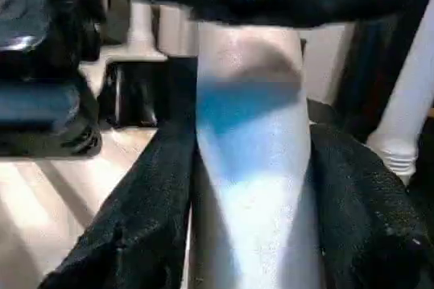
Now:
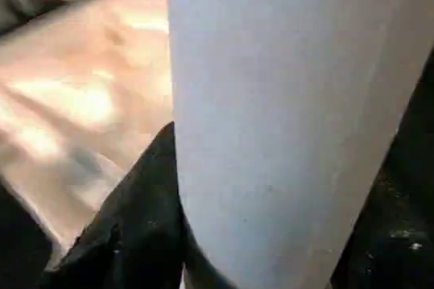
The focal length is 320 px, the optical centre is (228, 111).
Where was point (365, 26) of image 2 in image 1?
out of view
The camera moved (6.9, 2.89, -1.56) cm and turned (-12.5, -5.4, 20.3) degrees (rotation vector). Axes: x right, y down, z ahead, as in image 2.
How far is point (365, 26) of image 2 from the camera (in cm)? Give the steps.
Match in image 1: out of view, so can't triangulate
Depth ≈ 4.3 cm
